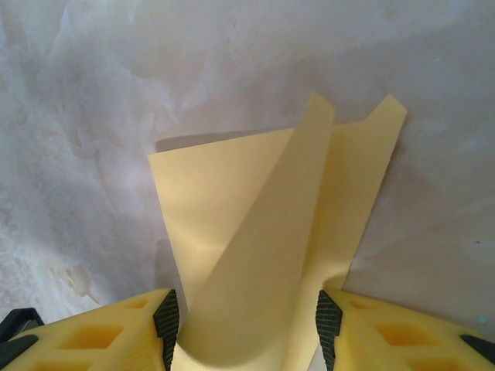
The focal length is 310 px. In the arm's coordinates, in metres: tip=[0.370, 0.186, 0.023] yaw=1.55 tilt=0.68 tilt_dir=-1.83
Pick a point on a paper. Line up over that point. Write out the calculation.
Paper: pixel (258, 239)
Where the gripper would land: (270, 286)
Offset right in the picture: about -0.005 m
Offset up in the picture: about 0.016 m
Picture right, in the arm's axes = (cos(yaw), sin(yaw)) = (cos(1.55), sin(1.55)) = (0.021, 1.000)
Picture up, in the arm's axes = (-sin(yaw), cos(yaw)) = (-1.000, 0.021)
Move = offset right * picture right + offset up * picture up = -0.005 * (0.021, 1.000) + 0.016 * (-1.000, 0.021) = (-0.016, -0.005) m
Goal = tip + move = (0.370, 0.186) + (-0.016, -0.005) = (0.354, 0.181) m
Length of the move = sqrt((-0.016)^2 + (-0.005)^2) = 0.017 m
Lined up to begin with (within 0.02 m)? 0.017 < 0.02, so yes
